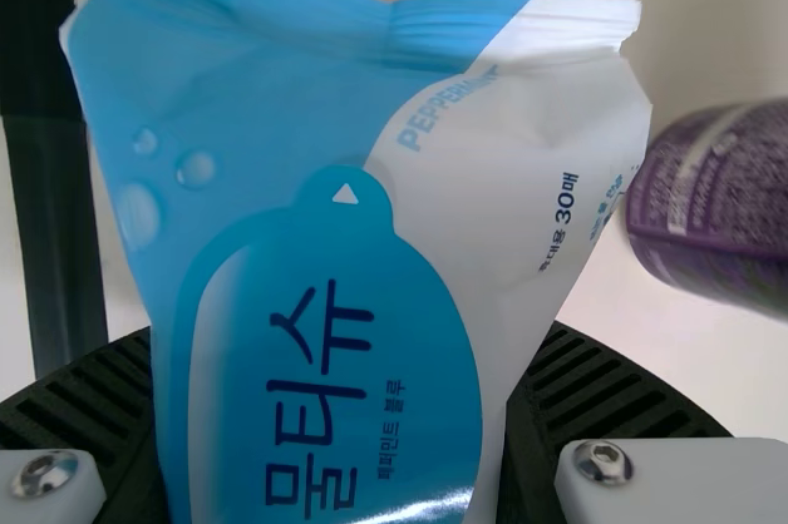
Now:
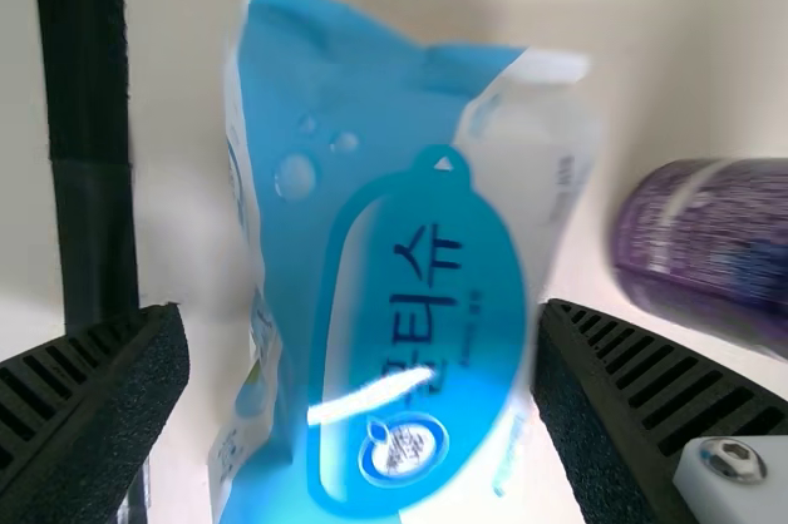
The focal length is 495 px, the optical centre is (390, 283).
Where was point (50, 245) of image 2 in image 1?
[7, 206]
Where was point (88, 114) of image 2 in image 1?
[38, 66]
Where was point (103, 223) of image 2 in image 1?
[60, 183]
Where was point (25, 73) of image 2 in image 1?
out of view
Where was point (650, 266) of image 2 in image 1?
[667, 227]
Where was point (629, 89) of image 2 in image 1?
[644, 27]
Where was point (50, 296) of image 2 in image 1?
[10, 260]
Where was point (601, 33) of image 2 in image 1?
out of view
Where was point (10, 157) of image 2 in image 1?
out of view
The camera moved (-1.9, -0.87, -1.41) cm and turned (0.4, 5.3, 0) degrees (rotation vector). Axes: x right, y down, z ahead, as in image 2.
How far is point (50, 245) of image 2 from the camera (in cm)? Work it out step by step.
Same point in image 1: (7, 206)
Lens distortion: small
Without the rotation = (7, 206) rotated by (-0.4, -5.3, 0) degrees = (-72, 203)
Disparity in x = -72 - 50 = -122 px
Pixels from centre = -72 - 390 = -462 px
Depth = (focal length · move right - pixels from centre · move ahead) / disparity = (495 · (-1.9) - (-462) · (-1.41)) / (-122) = (-940.5 - 651.42) / (-122) = -1591.92 / (-122) = 13.0 cm
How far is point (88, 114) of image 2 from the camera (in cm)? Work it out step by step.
Same point in image 1: (38, 66)
Lens distortion: small
Without the rotation = (38, 66) rotated by (-0.4, -5.3, 0) degrees = (-35, 54)
Disparity in x = -35 - 88 = -123 px
Pixels from centre = -35 - 390 = -425 px
Depth = (focal length · move right - pixels from centre · move ahead) / disparity = (495 · (-1.9) - (-425) · (-1.41)) / (-123) = (-940.5 - 599.25) / (-123) = -1539.75 / (-123) = 12.5 cm
